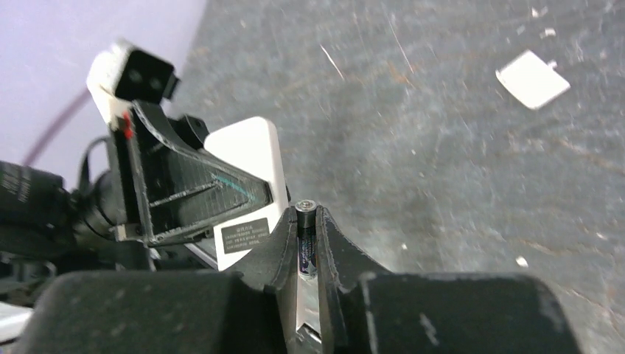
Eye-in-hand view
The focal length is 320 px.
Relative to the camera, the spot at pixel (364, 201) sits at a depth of 13.8 inches.
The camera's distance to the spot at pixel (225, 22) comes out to 23.2 inches.
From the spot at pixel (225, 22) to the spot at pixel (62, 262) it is 19.2 inches.
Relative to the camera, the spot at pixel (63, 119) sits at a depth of 22.1 inches.
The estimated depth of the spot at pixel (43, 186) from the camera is 9.3 inches.
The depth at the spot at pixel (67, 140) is 22.6 inches.
